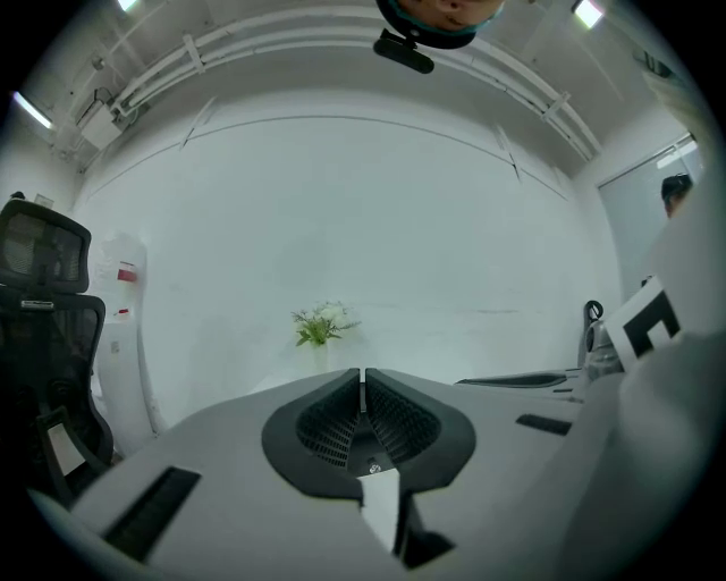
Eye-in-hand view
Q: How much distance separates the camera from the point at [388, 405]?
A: 0.082 metres or so.
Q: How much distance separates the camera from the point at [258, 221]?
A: 0.633 metres or so.
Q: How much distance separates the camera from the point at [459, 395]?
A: 0.068 metres or so.
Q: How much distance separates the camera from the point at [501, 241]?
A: 0.741 metres or so.
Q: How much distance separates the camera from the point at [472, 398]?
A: 0.063 metres or so.
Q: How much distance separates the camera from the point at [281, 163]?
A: 0.674 metres or so.
